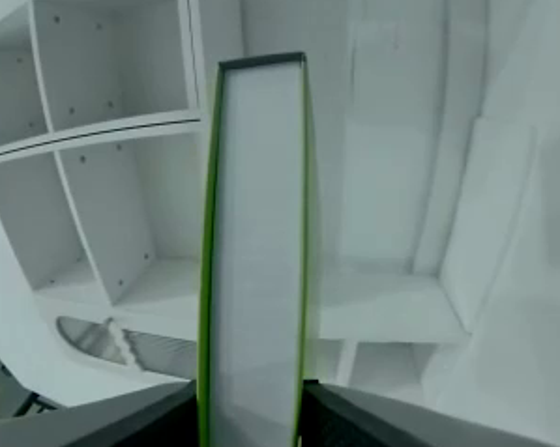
> Depth reading at the book @ (x=257, y=259) in cm? Round it. Format: JSON
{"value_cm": 10}
> Depth reading at the spot at (x=257, y=365) in cm? Round it. Format: JSON
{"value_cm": 9}
> Depth reading at the spot at (x=8, y=382) in cm? Round it. Format: JSON
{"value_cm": 203}
